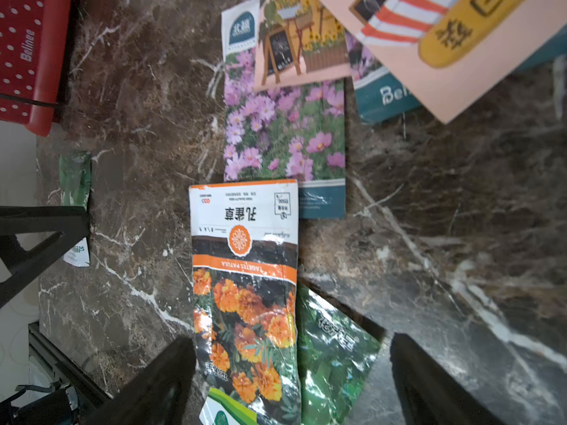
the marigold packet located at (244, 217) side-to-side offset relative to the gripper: Left: 1.6in
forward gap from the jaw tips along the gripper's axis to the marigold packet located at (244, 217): 4.2in
